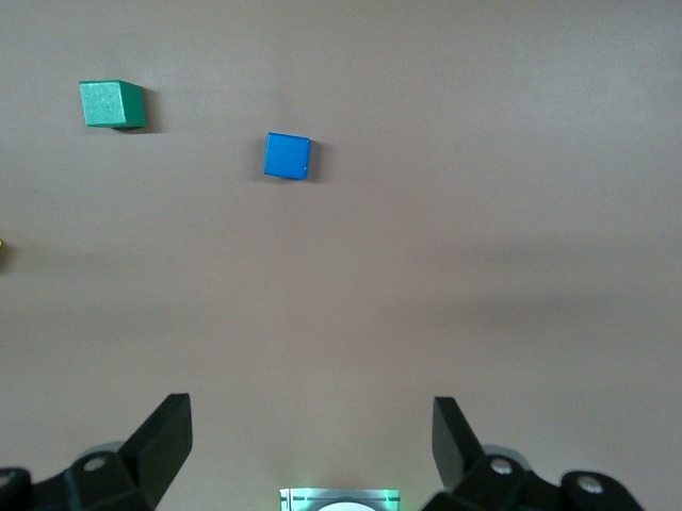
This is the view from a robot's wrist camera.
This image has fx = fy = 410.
Question: Camera distance of the small blue solid cube at pixel (x=288, y=151) (cm)? Reply in plain English.
Answer: I'd say 49.3 cm.

Question: the small blue solid cube at pixel (x=288, y=151), width
(in cm) Reply in plain English.
Answer: My estimate is 5.1 cm.

